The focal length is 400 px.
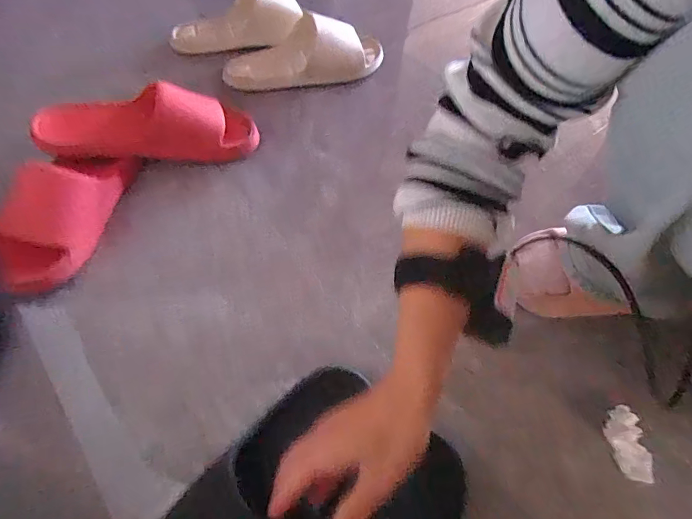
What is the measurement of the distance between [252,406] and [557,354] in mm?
327

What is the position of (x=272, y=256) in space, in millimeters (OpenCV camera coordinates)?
(-92, -4, 500)

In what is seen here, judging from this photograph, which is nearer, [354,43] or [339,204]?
[339,204]

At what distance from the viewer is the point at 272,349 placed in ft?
1.430

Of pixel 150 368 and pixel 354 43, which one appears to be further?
pixel 354 43

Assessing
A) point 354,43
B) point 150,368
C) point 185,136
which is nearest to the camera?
point 150,368

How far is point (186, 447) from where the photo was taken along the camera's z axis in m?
0.370

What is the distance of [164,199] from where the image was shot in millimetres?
528

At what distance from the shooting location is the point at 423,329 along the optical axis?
27.6 cm

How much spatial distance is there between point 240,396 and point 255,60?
0.560 m

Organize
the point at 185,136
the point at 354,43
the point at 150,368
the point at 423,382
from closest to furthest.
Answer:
the point at 423,382, the point at 150,368, the point at 185,136, the point at 354,43

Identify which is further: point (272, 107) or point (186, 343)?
point (272, 107)

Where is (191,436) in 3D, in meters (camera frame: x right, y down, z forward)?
(-0.143, 0.165, 0.375)

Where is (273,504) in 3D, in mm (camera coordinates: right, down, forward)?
(-50, 169, 278)

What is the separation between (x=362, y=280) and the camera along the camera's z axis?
48.0cm

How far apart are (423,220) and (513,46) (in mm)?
114

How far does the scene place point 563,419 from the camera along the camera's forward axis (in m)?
0.410

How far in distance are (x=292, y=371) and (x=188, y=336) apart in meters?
0.118

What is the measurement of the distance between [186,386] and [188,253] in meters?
0.165

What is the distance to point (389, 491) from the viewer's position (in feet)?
0.820

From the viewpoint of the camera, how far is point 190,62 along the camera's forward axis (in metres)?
0.715

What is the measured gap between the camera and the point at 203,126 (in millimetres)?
549

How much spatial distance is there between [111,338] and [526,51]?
1.429 feet
